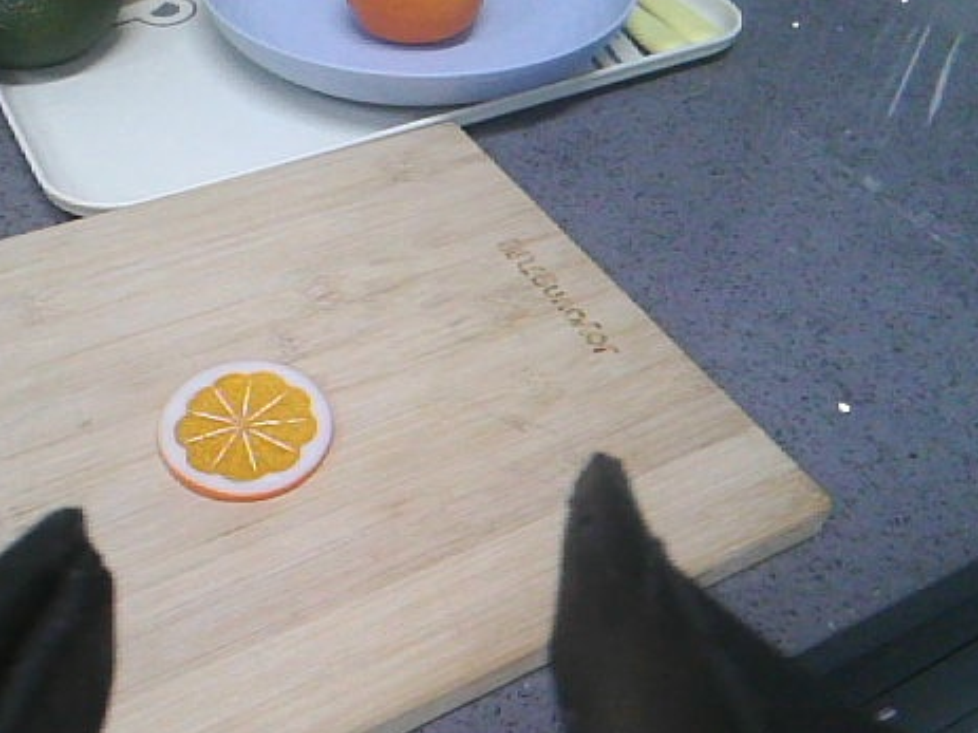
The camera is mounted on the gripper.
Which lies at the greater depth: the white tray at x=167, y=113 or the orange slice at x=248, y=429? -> The white tray
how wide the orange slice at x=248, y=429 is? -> 2.2 inches
